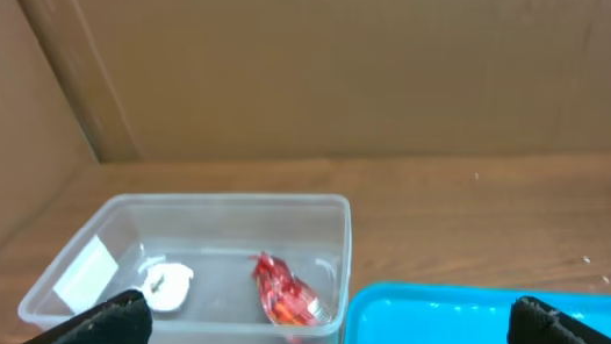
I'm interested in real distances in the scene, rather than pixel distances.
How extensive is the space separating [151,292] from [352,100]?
422 millimetres

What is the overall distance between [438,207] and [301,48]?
33.4 cm

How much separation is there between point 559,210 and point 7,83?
35.29 inches

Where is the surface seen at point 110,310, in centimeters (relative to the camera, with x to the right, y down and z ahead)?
(-4.1, 3.0, 8.2)

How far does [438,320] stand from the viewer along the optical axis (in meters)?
0.419

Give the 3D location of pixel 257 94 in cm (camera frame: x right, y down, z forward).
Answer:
(-8.3, -13.5, 66.9)

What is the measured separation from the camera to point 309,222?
0.489 m

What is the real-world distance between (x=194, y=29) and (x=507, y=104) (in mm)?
531

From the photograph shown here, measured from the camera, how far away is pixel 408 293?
0.444m

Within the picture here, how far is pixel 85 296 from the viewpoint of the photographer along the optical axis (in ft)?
1.464

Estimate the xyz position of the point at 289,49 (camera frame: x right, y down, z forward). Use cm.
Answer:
(-2.4, -19.7, 61.4)

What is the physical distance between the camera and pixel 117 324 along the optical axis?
84 millimetres

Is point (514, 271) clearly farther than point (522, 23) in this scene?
No

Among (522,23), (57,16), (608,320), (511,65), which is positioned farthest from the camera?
(57,16)

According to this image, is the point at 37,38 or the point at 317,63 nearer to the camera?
the point at 317,63

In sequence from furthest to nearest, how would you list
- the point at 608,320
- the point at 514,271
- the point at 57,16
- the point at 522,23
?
1. the point at 57,16
2. the point at 522,23
3. the point at 514,271
4. the point at 608,320

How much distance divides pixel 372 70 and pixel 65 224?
0.564 metres

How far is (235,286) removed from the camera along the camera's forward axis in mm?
492

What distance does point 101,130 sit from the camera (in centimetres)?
76.8

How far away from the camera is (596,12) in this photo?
523 mm

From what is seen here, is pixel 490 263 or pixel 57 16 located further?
pixel 57 16

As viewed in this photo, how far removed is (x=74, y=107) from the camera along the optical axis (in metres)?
0.744

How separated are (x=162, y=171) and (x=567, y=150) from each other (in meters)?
0.760
